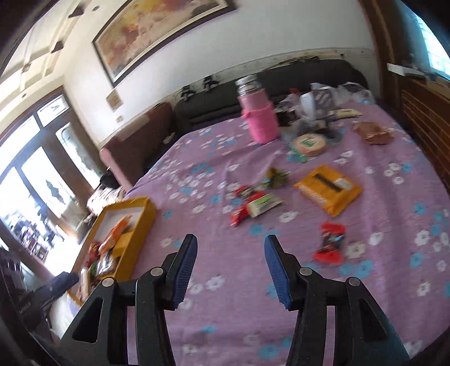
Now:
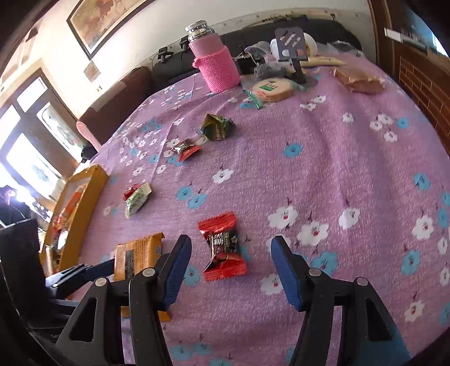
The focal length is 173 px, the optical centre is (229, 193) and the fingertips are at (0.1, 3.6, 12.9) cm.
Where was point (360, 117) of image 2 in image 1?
[377, 168]
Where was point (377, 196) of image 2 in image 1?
[391, 222]
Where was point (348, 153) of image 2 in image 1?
[372, 196]
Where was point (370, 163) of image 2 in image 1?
[386, 201]
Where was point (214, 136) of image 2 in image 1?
[274, 185]
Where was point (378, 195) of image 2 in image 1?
[392, 221]
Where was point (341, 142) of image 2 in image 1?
[367, 189]
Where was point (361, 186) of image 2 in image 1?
[382, 217]
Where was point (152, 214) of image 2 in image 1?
[228, 247]
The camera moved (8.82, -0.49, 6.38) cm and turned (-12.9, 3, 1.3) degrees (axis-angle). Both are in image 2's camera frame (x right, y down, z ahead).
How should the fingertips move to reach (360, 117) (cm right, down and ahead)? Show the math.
Match in image 1: (377, 168)
Lens distortion: too large to triangulate
Estimated depth ≈ 16.7 cm
Right of the camera ≈ 17.6 cm
Down from the camera ≈ -10.2 cm
From the fingertips = (right, down, depth) - fingertips = (17.6, -10.2, 16.7) - (0.1, 3.6, 12.9) = (17.5, -13.8, 3.8) cm
Would the fingertips close on that exact spot? no
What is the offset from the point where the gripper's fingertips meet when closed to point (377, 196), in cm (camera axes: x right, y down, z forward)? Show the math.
Match in image 1: (391, 222)
Lens distortion: too large to triangulate
Estimated depth ≈ 11.4 cm
Right of the camera ≈ 13.4 cm
Down from the camera ≈ 0.2 cm
From the fingertips = (right, down, depth) - fingertips = (13.4, 0.2, 11.4) - (0.1, 3.6, 12.9) = (13.3, -3.4, -1.5) cm
Would the fingertips close on that exact spot? no
